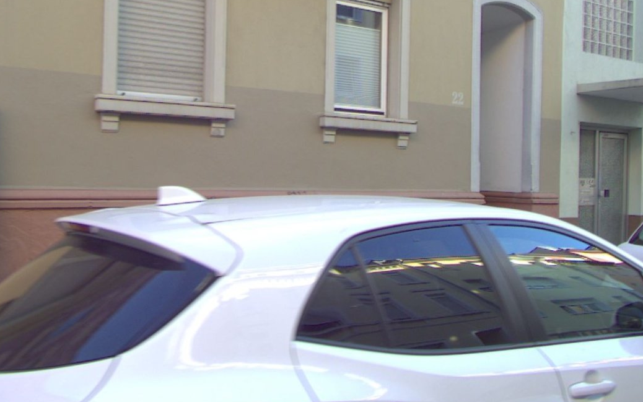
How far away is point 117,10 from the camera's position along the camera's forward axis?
560 cm

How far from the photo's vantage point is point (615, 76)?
941 centimetres

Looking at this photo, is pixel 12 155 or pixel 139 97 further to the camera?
pixel 139 97

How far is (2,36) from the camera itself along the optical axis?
4868mm

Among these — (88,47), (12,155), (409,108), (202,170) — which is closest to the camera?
(12,155)

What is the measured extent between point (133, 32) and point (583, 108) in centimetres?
739

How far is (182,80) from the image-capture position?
6116 mm

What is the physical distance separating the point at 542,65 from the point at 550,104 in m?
0.57

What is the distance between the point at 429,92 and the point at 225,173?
123 inches

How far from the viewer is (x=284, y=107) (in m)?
6.65

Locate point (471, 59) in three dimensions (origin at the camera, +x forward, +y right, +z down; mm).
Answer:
(8502, 1994, -1850)

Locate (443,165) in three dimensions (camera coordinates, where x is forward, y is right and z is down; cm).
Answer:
(829, 156, -46)

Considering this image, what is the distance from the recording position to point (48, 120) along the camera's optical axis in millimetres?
5121

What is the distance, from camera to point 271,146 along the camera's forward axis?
6.62 metres

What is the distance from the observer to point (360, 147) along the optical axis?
739 cm

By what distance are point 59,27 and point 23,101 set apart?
73cm

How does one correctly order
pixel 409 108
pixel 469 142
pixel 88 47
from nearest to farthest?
pixel 88 47 < pixel 409 108 < pixel 469 142

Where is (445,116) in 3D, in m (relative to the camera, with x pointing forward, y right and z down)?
(8.25, 1.59, -1.08)

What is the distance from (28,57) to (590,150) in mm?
8973

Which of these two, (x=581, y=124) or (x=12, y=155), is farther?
(x=581, y=124)

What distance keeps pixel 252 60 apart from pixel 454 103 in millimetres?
3126

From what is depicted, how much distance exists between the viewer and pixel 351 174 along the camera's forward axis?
7.32 meters

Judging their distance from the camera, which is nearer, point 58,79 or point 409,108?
point 58,79
